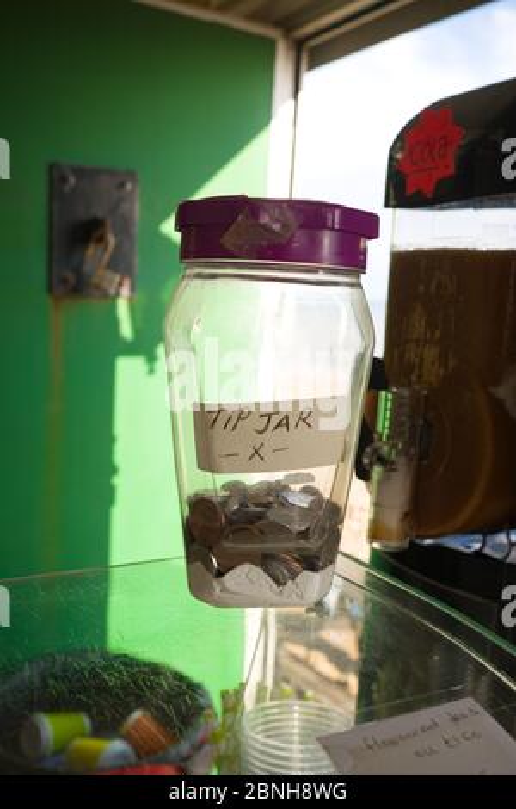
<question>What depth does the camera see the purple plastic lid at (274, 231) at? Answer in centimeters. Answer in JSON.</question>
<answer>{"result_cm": 63.6}</answer>
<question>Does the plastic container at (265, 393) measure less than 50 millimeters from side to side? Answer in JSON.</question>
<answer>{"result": false}</answer>
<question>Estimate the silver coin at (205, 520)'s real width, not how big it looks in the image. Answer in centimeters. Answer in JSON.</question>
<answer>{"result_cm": 2.9}</answer>
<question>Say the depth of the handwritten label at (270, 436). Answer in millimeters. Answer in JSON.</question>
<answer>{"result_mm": 674}</answer>
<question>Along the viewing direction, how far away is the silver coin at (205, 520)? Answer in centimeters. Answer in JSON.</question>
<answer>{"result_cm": 68.2}</answer>
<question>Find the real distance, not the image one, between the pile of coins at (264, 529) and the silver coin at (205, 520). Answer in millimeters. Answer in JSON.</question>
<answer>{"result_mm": 35}</answer>
